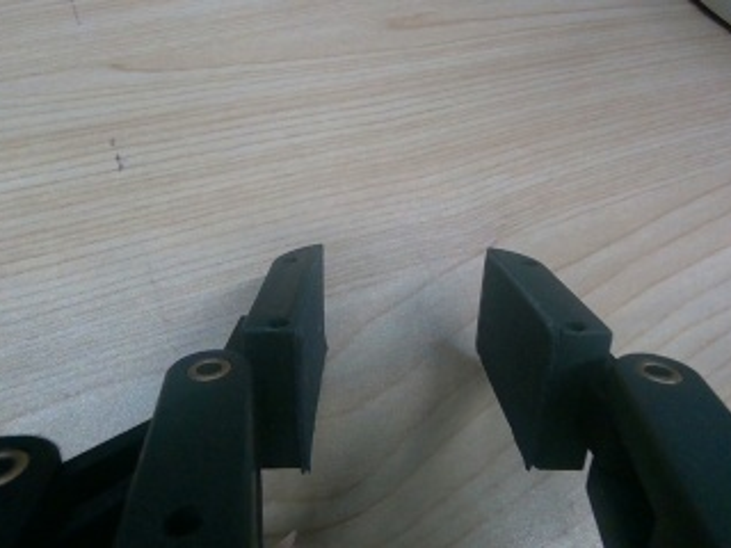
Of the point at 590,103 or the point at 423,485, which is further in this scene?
the point at 590,103

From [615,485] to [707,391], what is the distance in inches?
0.67

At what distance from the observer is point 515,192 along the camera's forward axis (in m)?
0.14

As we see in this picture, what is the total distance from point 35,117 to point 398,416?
0.13m

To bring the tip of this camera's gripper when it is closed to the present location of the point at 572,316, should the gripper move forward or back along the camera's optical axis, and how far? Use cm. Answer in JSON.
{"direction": "back", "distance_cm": 3.9}

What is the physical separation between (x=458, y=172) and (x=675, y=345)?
0.07m

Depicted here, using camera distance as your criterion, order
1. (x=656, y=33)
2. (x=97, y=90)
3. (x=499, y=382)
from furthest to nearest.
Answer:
(x=656, y=33)
(x=97, y=90)
(x=499, y=382)

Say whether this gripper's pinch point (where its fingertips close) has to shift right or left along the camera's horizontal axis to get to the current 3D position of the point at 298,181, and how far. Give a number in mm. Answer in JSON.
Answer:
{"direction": "left", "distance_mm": 26}

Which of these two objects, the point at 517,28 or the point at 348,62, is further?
the point at 517,28

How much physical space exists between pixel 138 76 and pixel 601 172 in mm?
142

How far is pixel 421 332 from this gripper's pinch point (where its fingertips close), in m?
0.008

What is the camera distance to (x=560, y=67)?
0.565 feet

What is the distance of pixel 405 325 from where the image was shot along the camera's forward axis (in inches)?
4.58

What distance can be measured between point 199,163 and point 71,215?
34 millimetres

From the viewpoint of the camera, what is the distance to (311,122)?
14.5 cm

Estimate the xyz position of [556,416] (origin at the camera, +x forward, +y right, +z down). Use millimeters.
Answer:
(75, 29, 22)

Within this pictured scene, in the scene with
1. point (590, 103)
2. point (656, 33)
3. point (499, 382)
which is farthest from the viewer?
point (656, 33)

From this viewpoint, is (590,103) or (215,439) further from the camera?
(590,103)

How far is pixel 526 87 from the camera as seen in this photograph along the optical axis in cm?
16.5

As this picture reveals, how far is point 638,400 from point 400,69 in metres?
0.13

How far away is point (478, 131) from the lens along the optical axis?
152 millimetres

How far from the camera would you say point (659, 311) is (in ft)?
0.42

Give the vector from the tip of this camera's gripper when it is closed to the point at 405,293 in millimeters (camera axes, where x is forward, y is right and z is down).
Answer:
(7, 2, -3)

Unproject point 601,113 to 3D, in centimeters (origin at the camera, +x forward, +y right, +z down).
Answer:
(16.3, 7.8, -5.3)

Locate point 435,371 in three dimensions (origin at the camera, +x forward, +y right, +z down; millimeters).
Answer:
(112, 16, 22)

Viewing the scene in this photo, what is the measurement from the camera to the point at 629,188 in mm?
147

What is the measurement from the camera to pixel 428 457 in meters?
0.10
